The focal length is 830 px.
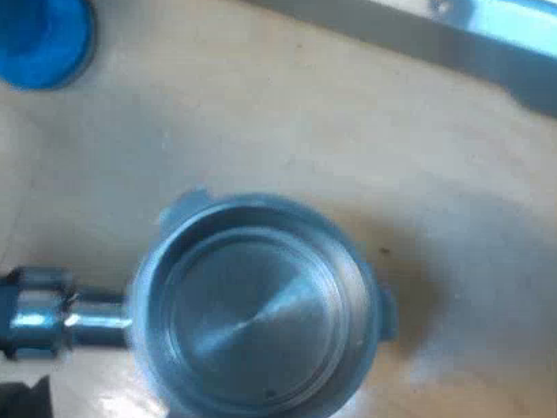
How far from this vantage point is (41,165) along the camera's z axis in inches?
13.75

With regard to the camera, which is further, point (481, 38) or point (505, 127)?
point (505, 127)

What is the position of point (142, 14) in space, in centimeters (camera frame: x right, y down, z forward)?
(-5.6, -8.0, 34.7)

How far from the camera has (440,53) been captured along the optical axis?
0.28m

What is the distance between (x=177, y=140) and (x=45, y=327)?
137mm

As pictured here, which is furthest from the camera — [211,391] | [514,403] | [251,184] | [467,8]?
[251,184]

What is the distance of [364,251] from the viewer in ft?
1.03

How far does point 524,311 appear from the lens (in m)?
0.30

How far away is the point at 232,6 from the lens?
33.8 centimetres

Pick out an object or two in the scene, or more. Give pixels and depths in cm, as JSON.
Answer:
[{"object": "wooden table", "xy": [240, 124], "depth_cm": 33.1}, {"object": "blue tamper", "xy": [17, 17], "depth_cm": 31.7}]

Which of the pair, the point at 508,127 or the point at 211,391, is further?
the point at 508,127

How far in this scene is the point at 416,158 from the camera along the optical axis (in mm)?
313

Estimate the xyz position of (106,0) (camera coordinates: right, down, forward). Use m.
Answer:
(-0.072, -0.087, 0.352)

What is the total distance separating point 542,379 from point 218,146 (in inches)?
5.89

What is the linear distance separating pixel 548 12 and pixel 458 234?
0.09 metres

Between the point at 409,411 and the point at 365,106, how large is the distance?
0.379ft

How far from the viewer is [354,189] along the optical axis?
31.7cm

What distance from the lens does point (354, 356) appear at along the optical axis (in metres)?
0.20
